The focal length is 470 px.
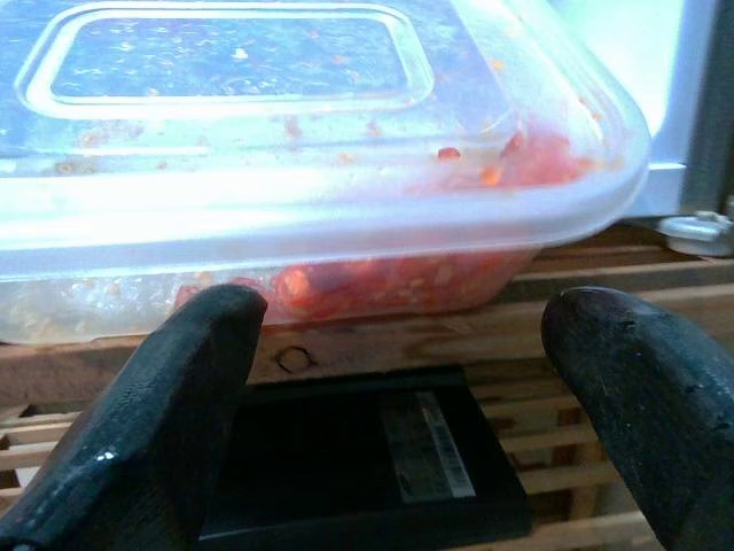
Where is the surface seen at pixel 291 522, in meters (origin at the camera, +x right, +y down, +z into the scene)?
(-0.043, 0.143, 0.263)

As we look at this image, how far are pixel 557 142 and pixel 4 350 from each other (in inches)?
5.99

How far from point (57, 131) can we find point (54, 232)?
0.038 m

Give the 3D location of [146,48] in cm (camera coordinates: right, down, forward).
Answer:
(-6.4, -6.5, 13.5)

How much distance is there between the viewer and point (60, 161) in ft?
0.353

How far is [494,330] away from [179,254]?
89mm

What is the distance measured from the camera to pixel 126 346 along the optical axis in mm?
123

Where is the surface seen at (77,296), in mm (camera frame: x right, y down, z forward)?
(-73, 7, 117)

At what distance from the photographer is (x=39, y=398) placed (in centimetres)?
12.3

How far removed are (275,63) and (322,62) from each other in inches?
0.53

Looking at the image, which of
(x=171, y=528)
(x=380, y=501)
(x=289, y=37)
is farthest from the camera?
(x=380, y=501)

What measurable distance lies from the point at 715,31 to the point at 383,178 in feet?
0.554

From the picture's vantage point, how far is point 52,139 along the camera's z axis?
0.111m

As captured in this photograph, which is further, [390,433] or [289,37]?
[390,433]

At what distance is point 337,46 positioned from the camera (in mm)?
141

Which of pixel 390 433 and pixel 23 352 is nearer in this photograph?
pixel 23 352

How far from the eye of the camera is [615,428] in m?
0.080

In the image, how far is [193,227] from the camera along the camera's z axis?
9.1cm

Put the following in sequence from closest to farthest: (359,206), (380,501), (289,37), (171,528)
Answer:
(171,528)
(359,206)
(289,37)
(380,501)

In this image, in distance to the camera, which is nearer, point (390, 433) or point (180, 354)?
point (180, 354)

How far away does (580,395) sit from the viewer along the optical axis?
3.59 inches

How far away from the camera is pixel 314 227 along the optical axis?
0.300 ft

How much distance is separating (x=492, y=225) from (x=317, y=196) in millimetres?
36
